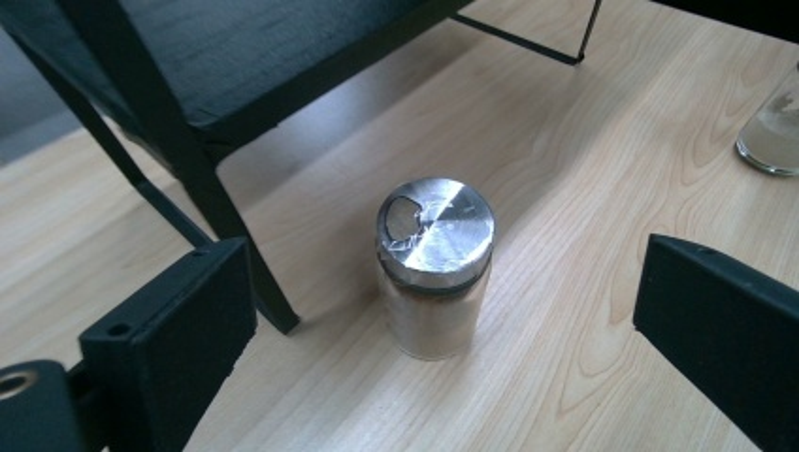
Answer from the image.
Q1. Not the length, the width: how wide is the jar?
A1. 6.8 cm

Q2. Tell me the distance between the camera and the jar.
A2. 22.8 cm

